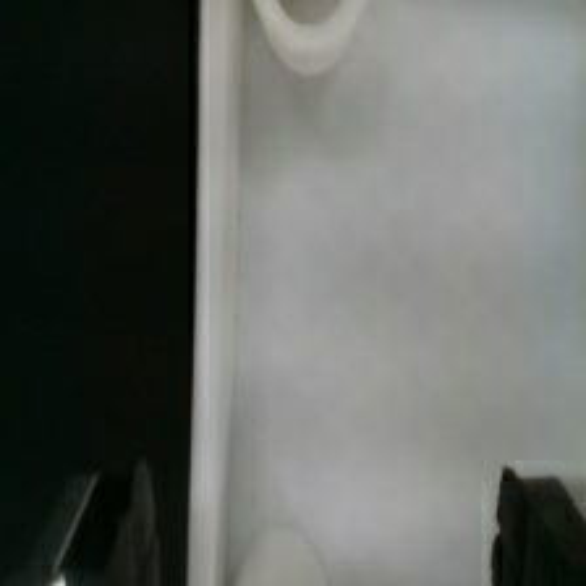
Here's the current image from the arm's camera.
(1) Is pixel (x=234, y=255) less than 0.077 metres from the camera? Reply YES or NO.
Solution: NO
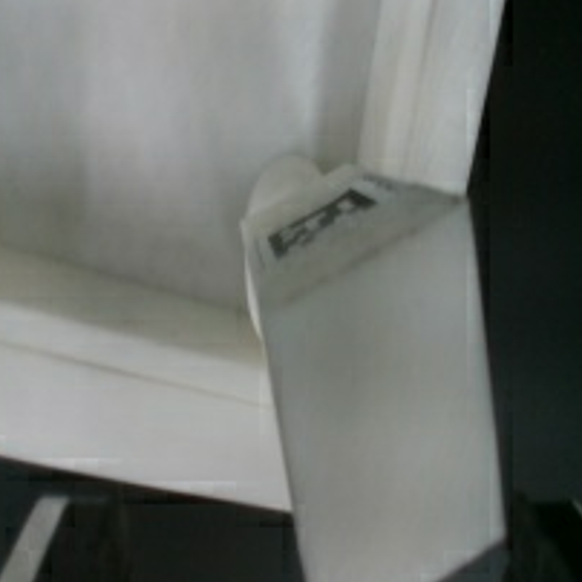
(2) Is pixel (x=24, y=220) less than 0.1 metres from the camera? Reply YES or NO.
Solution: NO
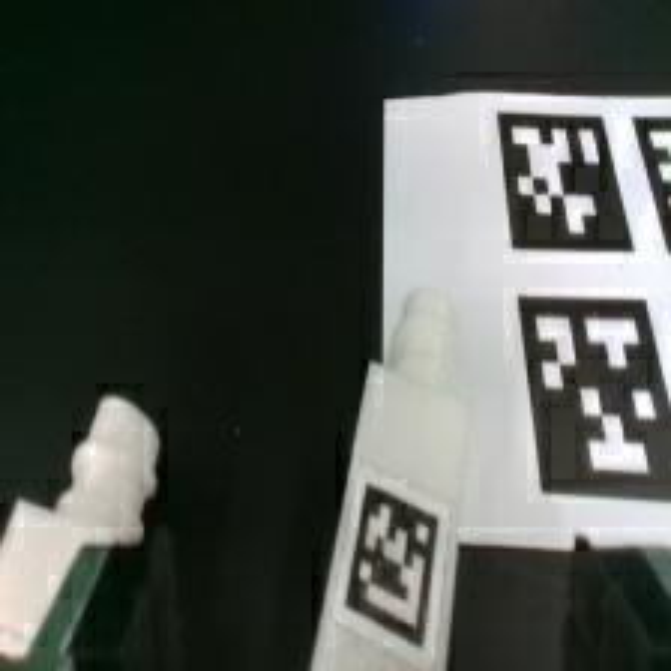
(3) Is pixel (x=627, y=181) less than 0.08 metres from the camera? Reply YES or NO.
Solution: NO
